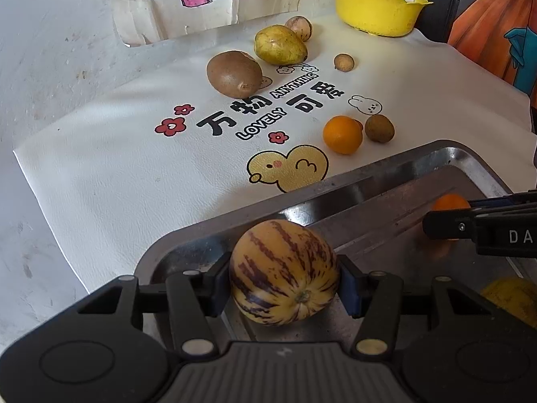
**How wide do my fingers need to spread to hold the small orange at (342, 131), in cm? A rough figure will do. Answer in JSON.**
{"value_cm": 4}

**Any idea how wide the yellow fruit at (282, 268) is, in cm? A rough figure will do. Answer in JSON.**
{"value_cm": 5}

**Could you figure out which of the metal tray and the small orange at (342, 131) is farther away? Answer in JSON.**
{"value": "small orange"}

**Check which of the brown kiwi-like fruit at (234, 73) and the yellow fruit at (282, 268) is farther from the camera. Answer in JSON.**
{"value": "brown kiwi-like fruit"}

